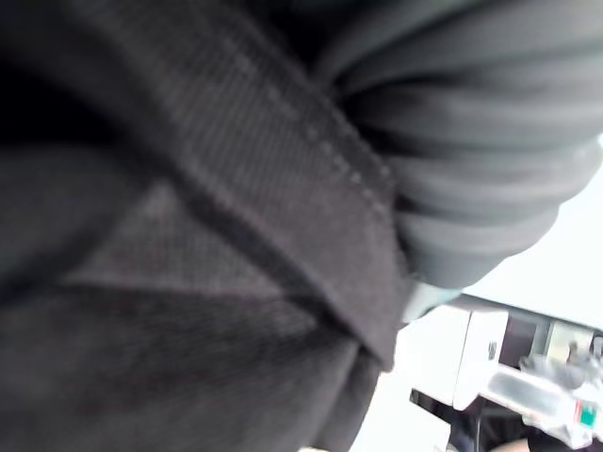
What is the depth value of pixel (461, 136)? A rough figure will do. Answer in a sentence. Along the camera's viewing axis, pixel (461, 136) is 0.06m out.
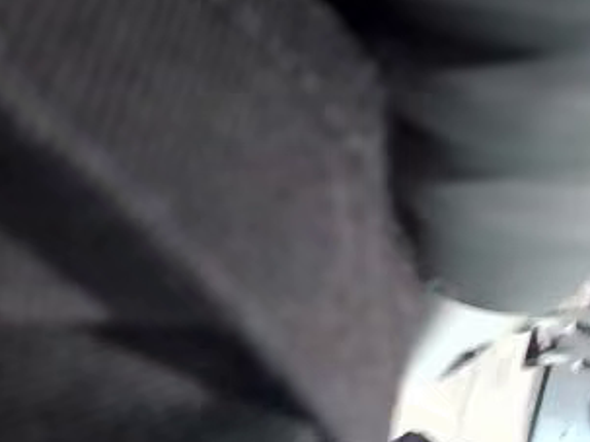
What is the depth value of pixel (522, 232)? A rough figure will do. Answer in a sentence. Along the camera's viewing axis, pixel (522, 232) is 0.08m out.
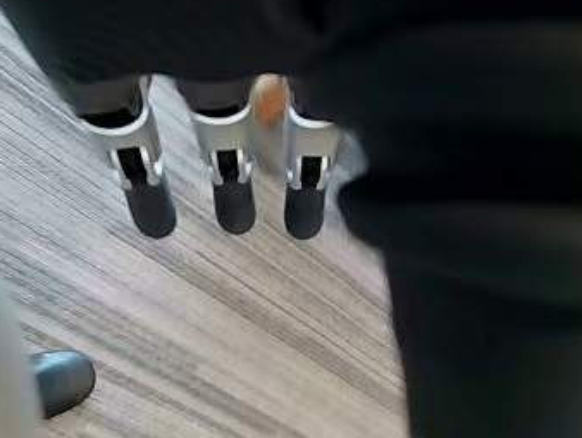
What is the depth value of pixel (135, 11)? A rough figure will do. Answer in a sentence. Along the camera's viewing axis, pixel (135, 11) is 0.06m out.
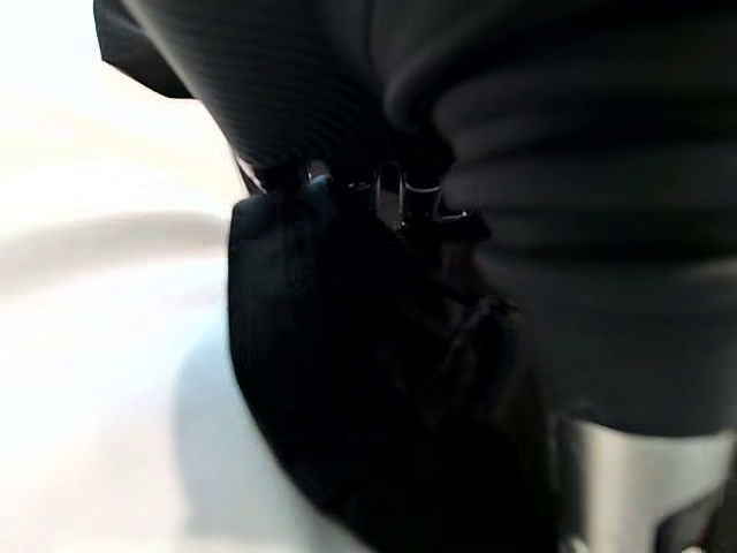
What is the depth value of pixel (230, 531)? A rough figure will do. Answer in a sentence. Along the camera's viewing axis, pixel (230, 531) is 0.14m out.
